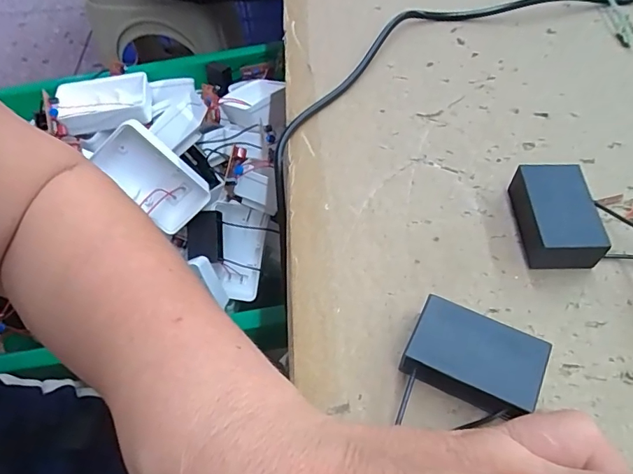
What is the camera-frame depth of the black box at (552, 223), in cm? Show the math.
Opposite edges: (559, 164), (559, 268)
True span parallel to the image plane ≈ 4.8 cm
Apparent span = 268 - 164 = 104 px
Focal length ≈ 450 px
Depth = focal length × true span / apparent span = 450 × 4.8 / 104 = 20.8 cm
